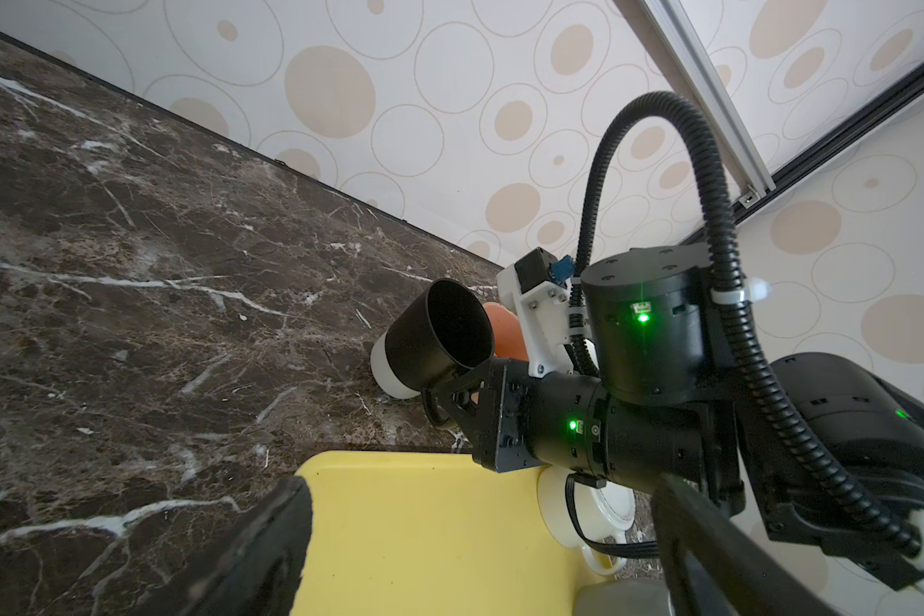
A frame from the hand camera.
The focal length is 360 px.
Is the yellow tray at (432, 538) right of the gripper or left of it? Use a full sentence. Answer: Relative to the gripper, the yellow tray at (432, 538) is on the left.
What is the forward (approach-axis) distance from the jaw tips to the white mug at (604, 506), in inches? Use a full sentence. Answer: Looking down the gripper's axis, the fingertips are behind the white mug at (604, 506) by 7.3 in.
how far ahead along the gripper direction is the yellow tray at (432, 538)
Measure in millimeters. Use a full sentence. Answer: Projected onto the approach axis, the distance from the fingertips to the yellow tray at (432, 538) comes to 137 mm.
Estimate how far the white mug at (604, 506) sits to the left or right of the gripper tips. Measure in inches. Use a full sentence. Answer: In the left-right direction, the white mug at (604, 506) is displaced from the claw by 5.2 in to the right.
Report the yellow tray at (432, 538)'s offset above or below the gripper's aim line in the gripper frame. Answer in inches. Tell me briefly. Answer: You'd move 9.4 in down.
